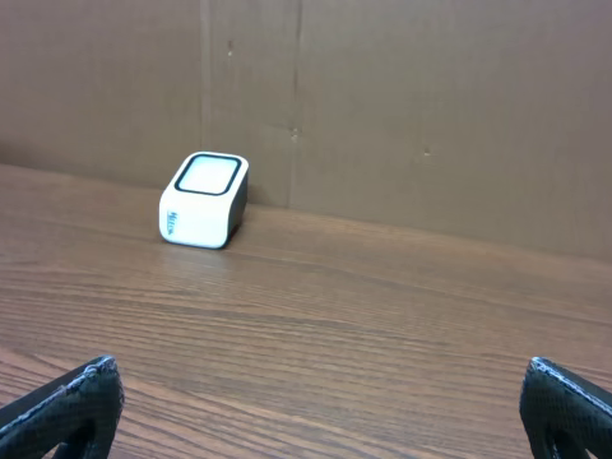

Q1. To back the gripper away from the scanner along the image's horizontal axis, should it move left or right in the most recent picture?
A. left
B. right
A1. B.

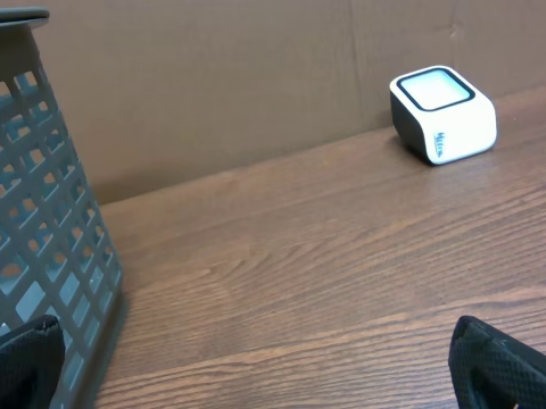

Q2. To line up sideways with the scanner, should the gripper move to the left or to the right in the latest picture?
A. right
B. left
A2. A.

